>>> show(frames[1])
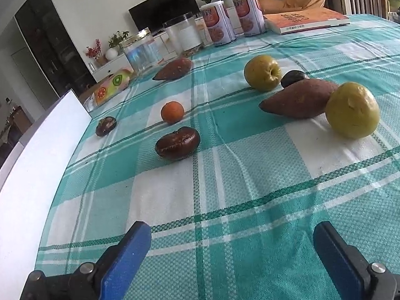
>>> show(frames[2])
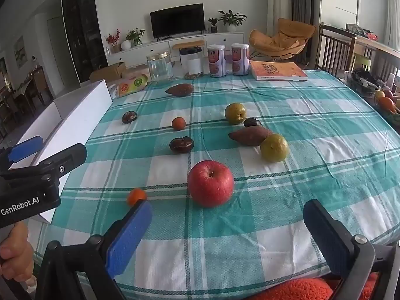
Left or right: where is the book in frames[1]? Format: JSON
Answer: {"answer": "right"}
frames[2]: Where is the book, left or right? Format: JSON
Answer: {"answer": "right"}
